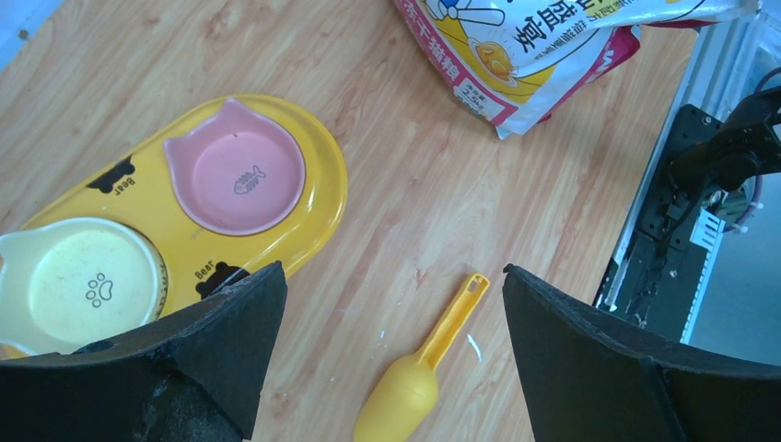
Find the true width of the pink bowl at (235,176).
[A] 360mm
[B] 128mm
[C] 215mm
[B] 128mm
please estimate depth for the pale yellow bowl at (78,286)
[A] 369mm
[B] 1534mm
[C] 752mm
[D] 3128mm
[A] 369mm
Range to the pink bowl at (235,176)?
[A] 422mm
[B] 885mm
[A] 422mm
